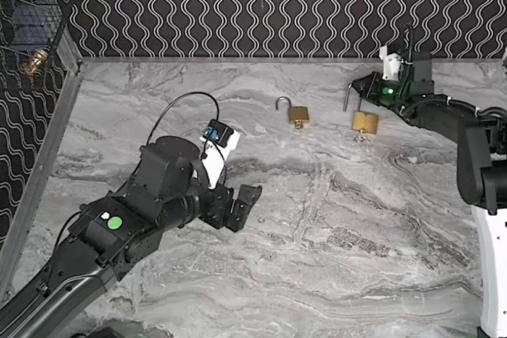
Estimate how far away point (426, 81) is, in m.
0.934
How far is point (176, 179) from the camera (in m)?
0.563
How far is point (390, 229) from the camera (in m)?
0.937
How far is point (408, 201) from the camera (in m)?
0.975
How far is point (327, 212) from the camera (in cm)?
96.0
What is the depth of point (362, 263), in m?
0.893
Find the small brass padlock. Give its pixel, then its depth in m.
(297, 116), 1.110 m
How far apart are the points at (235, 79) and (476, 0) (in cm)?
62.6
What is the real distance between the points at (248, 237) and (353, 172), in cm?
27.3
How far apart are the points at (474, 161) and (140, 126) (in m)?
0.748
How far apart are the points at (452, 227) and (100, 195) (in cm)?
73.6
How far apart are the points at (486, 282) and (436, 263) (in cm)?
20.9
